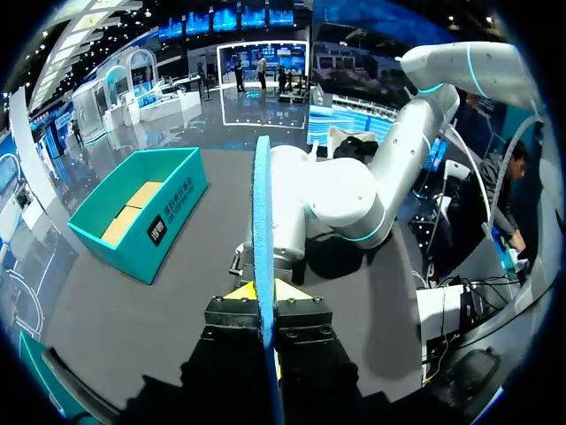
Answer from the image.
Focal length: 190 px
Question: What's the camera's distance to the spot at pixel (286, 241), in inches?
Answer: Around 9.9 inches

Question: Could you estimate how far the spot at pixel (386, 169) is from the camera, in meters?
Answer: Around 0.273 meters

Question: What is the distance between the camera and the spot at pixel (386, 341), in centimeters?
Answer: Around 25.4 centimeters

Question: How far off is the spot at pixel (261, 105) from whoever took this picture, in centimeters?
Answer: Around 443.9 centimeters

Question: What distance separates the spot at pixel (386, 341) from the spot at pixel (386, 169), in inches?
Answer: Around 12.9 inches

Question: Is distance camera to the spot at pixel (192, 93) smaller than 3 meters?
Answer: No

